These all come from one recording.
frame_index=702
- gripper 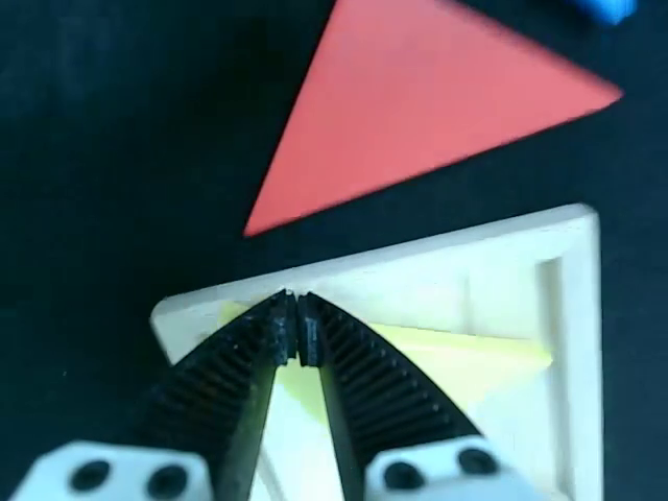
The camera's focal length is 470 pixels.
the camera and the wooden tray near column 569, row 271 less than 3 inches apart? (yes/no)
no
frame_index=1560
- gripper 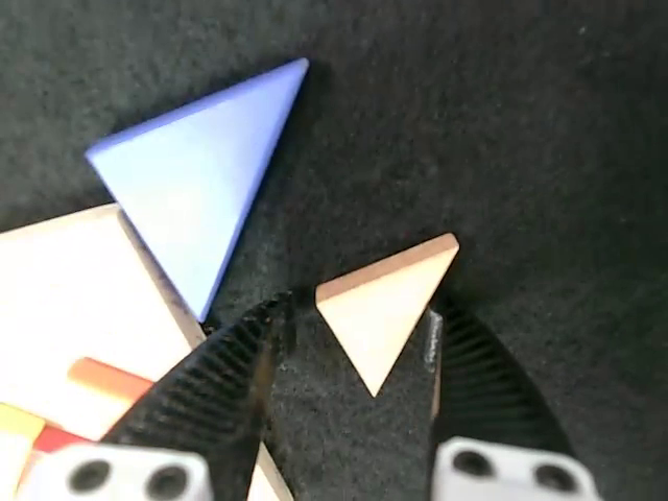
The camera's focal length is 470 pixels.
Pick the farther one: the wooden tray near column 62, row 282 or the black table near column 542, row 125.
the wooden tray
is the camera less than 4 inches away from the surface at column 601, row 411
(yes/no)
no
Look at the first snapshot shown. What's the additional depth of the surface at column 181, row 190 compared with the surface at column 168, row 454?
2.1 inches
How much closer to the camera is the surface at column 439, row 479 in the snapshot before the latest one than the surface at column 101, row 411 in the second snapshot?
2.7 inches
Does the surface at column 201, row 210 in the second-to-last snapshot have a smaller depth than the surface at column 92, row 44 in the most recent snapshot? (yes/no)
no
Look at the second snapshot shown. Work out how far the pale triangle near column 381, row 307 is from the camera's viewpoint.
4.6 inches
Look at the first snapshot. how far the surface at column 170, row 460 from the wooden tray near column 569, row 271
4.6 inches
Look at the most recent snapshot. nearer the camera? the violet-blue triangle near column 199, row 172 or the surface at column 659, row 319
the violet-blue triangle near column 199, row 172
